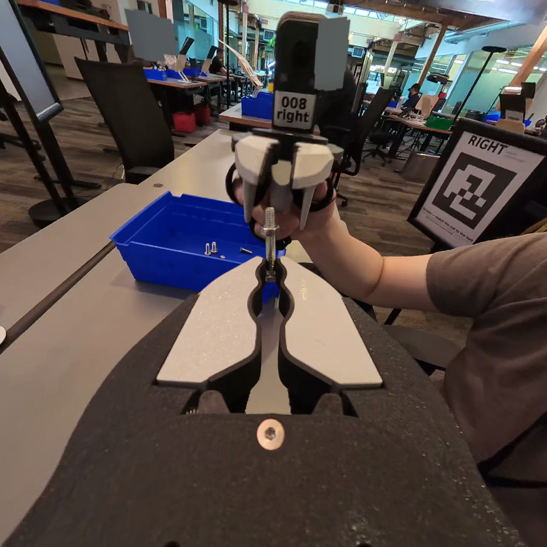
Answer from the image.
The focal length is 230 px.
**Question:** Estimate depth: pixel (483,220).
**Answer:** 60 cm.

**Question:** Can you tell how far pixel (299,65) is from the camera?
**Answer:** 20 cm.

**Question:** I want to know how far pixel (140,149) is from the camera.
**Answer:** 121 cm.

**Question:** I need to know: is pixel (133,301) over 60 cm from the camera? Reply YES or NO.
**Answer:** NO.

